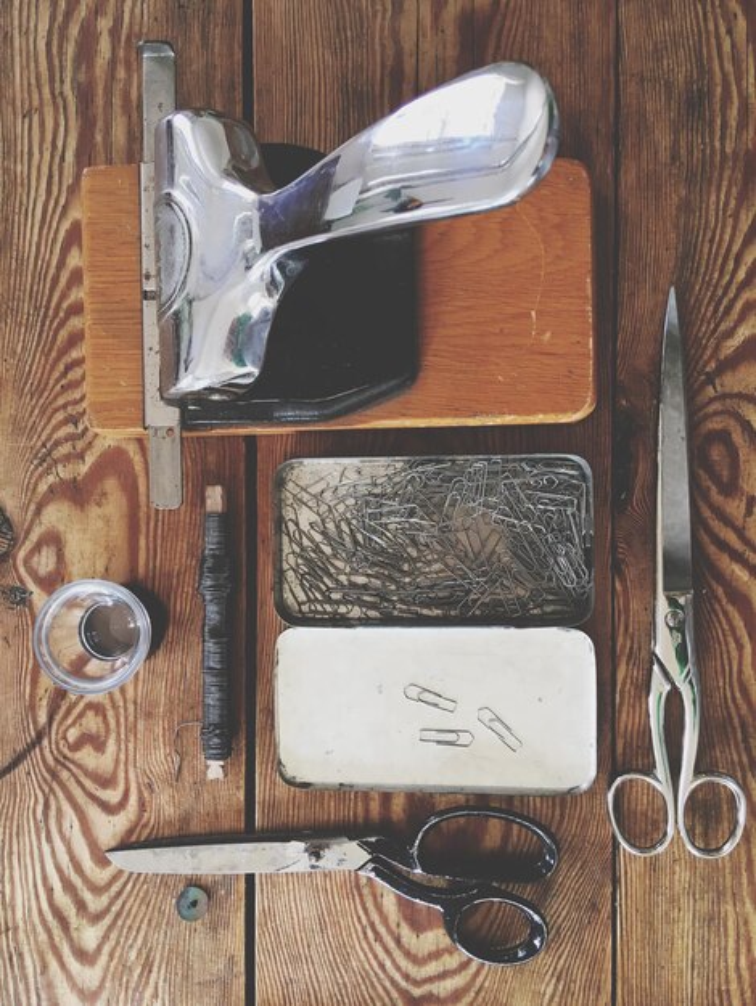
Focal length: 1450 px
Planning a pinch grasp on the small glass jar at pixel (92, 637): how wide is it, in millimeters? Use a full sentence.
In reality, the small glass jar at pixel (92, 637) is 63 mm wide.
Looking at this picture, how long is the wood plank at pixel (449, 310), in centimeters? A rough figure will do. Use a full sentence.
The span of the wood plank at pixel (449, 310) along its longest direction is 25 cm.
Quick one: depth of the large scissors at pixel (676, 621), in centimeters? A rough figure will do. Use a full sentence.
The range from the camera to the large scissors at pixel (676, 621) is 76 cm.
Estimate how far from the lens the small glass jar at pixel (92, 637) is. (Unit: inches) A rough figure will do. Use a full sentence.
In this image, the depth of the small glass jar at pixel (92, 637) is roughly 32 in.
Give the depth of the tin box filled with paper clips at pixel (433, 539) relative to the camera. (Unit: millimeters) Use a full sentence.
The tin box filled with paper clips at pixel (433, 539) lies at roughly 787 mm from the camera.
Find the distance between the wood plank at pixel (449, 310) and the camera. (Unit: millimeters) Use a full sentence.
In this image, the depth of the wood plank at pixel (449, 310) is roughly 729 mm.
